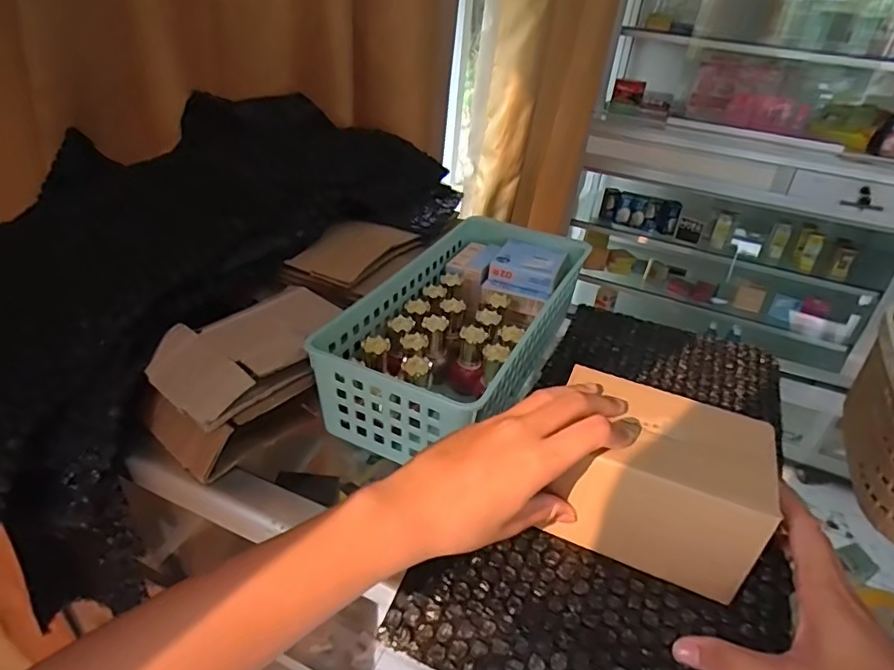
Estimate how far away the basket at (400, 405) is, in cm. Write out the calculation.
Opposite edges: (330, 434), (583, 242)
Physical size ≈ 27.9 cm
Apparent size = √((583 − 330)² + (434 − 242)²) = 318 px
Focal length ≈ 560 px
Depth = focal length × physical size ÷ apparent size = 560 × 27.9 ÷ 318 = 49.1 cm
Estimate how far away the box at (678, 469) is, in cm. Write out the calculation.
Opposite edges: (569, 469), (775, 532)
Physical size ≈ 13.9 cm
Apparent size = √((775 − 569)² + (532 − 469)²) = 215 px
Depth = focal length × physical size ÷ apparent size = 560 × 13.9 ÷ 215 = 36.2 cm
